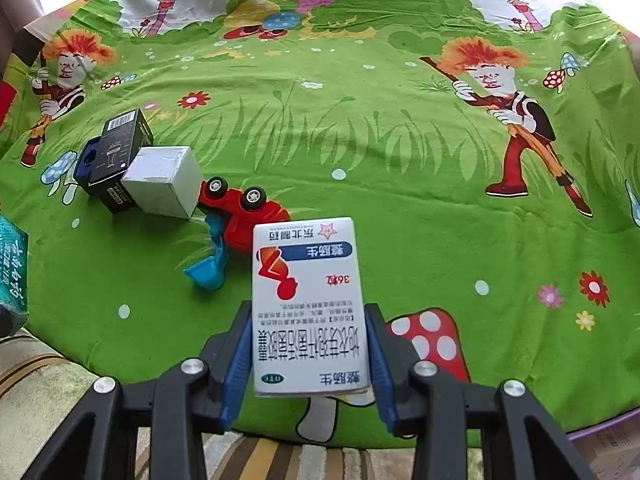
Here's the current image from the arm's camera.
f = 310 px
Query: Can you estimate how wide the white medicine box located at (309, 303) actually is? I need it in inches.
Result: 1.6
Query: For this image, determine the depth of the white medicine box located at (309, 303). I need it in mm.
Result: 107
